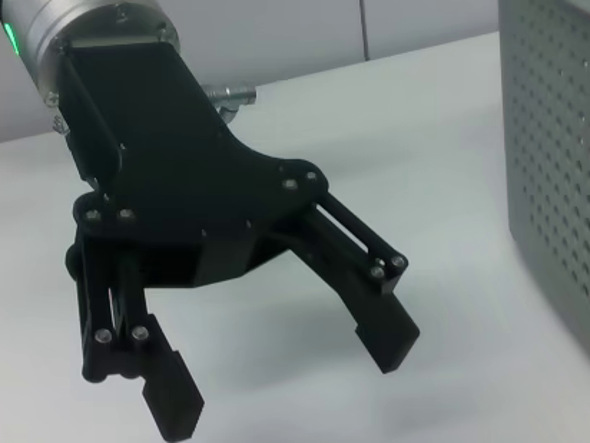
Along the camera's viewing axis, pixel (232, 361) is 413 mm out.
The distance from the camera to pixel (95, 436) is 384 mm.
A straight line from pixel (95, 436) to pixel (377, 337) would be 150 mm long.
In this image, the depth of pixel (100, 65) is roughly 329 mm.
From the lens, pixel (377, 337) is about 310 mm away.
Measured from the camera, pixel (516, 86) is 396 mm away.
